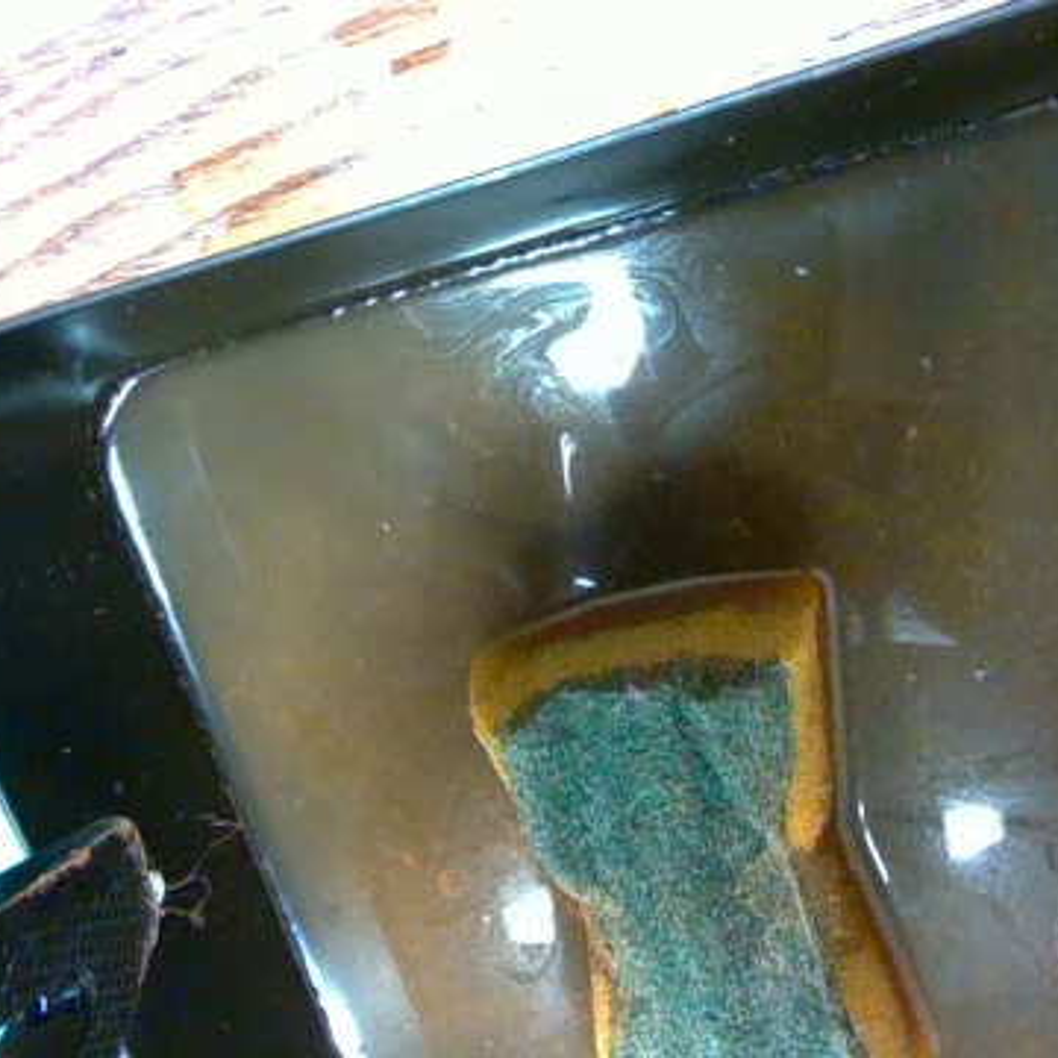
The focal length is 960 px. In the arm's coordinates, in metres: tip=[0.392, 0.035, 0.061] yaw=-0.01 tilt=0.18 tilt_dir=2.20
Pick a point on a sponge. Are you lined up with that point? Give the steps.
Sponge: at (653, 700)
Going straight down, the gripper lands at: (629, 726)
Gap right in the image ~ 0.004 m
Gap up in the image ~ 0.004 m
Image right, in the arm's axes = (cos(yaw), sin(yaw)) = (cos(-0.01), sin(-0.01)) = (1.000, -0.010)
Image up, in the arm's axes = (-sin(yaw), cos(yaw)) = (0.010, 1.000)
Move = gap right * image right + gap up * image up = 0.004 * (1.000, -0.010) + 0.004 * (0.010, 1.000) = (0.004, 0.004) m
Goal = tip + move = (0.392, 0.035) + (0.004, 0.004) = (0.396, 0.039) m
Length of the move = sqrt(0.004**2 + 0.004**2) = 0.006 m
Lined up (within 0.02 m)? 0.006 < 0.02, so yes
